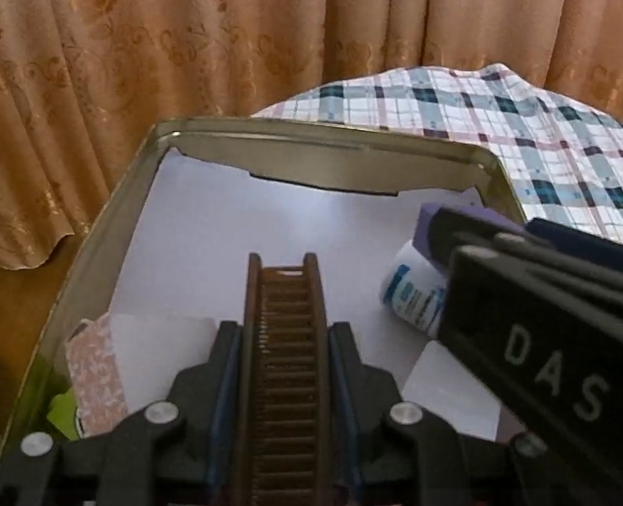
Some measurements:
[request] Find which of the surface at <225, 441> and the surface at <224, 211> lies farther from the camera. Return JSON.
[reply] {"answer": "surface at <224, 211>"}
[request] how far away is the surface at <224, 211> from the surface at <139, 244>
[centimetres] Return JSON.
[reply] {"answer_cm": 5.0}
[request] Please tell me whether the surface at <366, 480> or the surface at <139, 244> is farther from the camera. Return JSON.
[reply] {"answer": "surface at <139, 244>"}
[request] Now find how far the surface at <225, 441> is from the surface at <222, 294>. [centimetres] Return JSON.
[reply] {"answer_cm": 11.7}
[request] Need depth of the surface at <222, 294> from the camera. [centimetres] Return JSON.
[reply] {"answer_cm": 19.2}
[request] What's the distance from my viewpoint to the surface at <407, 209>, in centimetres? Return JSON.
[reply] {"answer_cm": 24.2}
